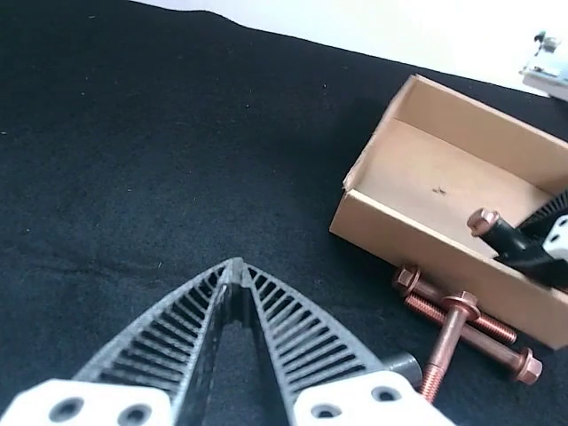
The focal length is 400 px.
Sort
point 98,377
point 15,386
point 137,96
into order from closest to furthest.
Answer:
point 98,377, point 15,386, point 137,96

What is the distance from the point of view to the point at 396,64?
1.381ft

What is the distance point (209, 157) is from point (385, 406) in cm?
22.7

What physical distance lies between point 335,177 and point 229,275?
0.606ft

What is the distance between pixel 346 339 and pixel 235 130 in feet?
0.763

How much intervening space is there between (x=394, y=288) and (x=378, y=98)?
20.4 cm

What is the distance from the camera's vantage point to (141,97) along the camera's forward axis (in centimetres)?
30.5

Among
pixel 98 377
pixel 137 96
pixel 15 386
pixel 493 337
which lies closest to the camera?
pixel 98 377

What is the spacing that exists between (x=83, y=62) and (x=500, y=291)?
0.330 metres

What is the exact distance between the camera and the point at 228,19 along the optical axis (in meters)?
0.408

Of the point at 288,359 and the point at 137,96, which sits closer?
the point at 288,359

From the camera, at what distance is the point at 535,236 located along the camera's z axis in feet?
0.741

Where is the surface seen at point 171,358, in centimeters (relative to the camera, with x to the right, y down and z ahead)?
(-2.3, 3.3, 8.7)

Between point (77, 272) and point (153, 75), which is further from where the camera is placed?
point (153, 75)

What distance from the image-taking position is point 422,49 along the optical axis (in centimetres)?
41.3

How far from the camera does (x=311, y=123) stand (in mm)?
328

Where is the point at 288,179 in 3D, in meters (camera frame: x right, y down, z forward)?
(0.009, -0.019, 0.281)

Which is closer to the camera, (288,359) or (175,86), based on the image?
(288,359)

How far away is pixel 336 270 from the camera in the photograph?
0.786ft

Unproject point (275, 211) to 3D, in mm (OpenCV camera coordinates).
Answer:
(0, 3, 259)

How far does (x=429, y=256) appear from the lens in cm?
22.9

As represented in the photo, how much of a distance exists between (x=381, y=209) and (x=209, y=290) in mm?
133

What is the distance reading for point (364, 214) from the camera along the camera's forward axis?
23.2 centimetres
